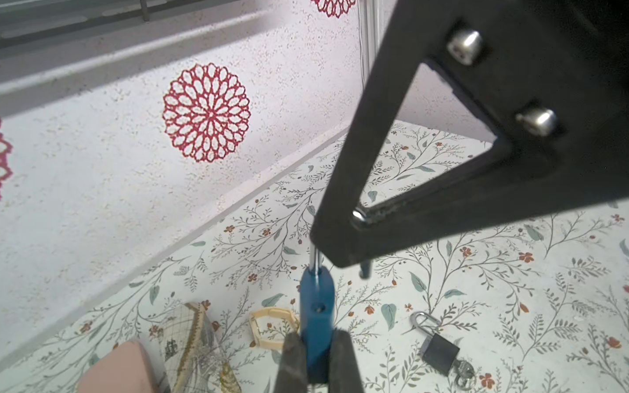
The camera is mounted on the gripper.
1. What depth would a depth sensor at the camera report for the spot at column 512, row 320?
34.9 cm
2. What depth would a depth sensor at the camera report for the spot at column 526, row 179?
6.7 cm
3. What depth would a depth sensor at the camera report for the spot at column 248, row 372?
35.8 cm
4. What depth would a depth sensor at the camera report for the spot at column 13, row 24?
28.0 cm
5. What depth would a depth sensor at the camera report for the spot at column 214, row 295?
44.8 cm
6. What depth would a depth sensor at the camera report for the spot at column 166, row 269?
50.3 cm
